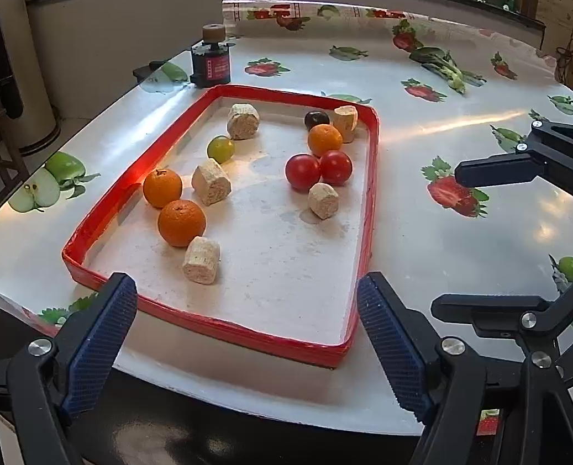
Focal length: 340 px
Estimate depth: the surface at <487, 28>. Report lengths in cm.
111.6
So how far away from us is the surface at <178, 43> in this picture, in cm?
142.1
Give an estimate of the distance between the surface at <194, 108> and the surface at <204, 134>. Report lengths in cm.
3.3
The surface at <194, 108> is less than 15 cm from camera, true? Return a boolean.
false
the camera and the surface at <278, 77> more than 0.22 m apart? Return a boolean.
true
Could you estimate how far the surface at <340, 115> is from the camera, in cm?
34.3
